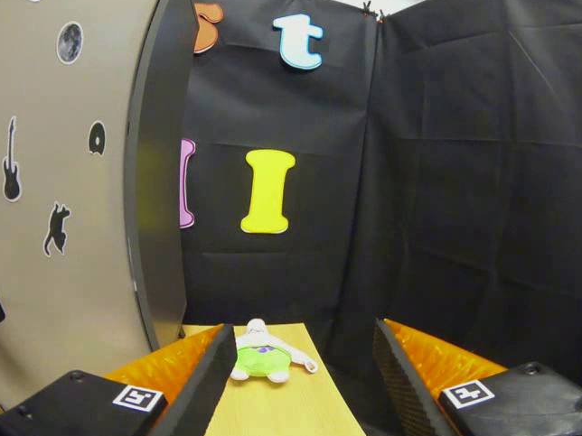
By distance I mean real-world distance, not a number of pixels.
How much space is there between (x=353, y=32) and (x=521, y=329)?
1.17 metres

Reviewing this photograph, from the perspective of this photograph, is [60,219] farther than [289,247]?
No

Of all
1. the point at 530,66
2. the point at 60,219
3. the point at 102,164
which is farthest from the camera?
the point at 530,66

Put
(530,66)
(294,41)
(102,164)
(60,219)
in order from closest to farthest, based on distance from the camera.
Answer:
(60,219), (102,164), (530,66), (294,41)

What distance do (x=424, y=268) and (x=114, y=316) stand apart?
0.75 metres

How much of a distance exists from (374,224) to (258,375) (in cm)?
63.9

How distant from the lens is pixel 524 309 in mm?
473

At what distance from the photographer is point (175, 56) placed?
1.400 feet

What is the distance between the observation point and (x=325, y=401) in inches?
21.20

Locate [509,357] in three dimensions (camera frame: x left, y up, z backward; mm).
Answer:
(-526, -408, -483)

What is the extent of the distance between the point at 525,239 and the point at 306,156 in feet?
2.23

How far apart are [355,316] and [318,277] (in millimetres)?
229

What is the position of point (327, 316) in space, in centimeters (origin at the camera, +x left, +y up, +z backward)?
(-14.2, -44.8, -109.2)

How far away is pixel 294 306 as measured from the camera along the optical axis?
1033 mm

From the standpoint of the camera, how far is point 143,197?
1.264 ft

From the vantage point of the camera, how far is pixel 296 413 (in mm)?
493

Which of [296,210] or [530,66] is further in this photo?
[296,210]

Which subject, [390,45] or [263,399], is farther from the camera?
[390,45]

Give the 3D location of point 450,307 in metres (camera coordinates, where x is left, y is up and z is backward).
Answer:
(-0.424, -0.283, -0.665)

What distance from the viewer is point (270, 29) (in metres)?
0.75

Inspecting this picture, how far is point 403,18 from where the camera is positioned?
725 mm

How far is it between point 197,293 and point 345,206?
1.972 ft

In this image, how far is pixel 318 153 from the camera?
35.37 inches
